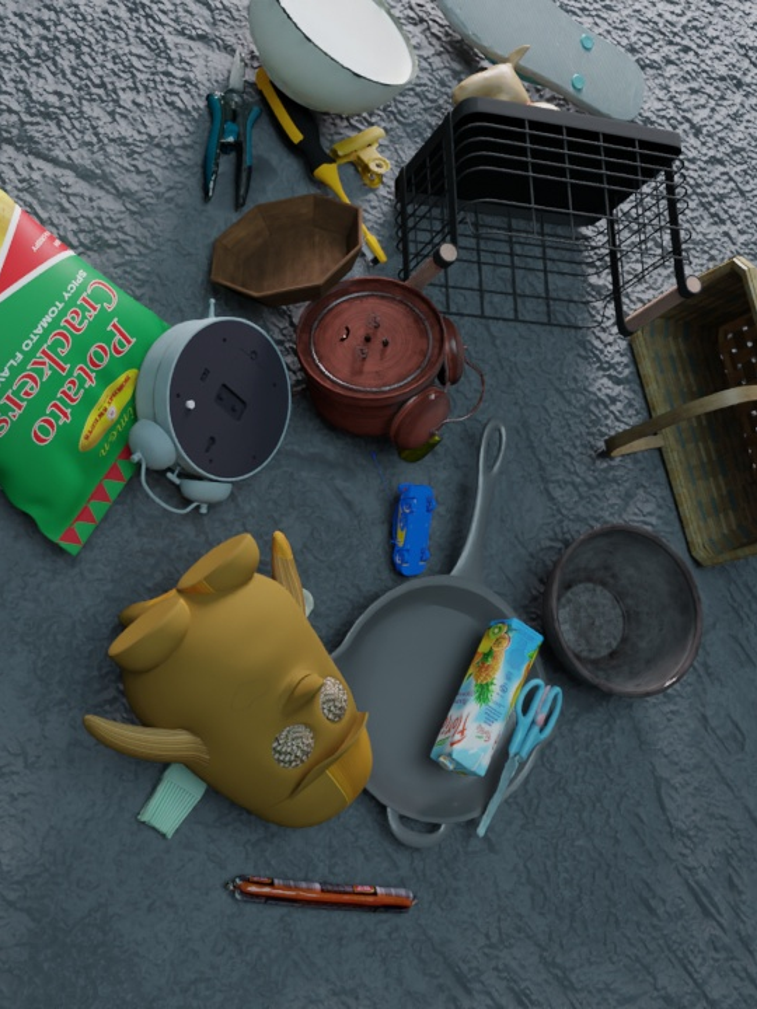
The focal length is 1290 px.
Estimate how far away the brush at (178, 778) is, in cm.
97.5
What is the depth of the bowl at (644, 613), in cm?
108.5
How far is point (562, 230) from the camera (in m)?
1.02
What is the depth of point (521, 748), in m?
1.01
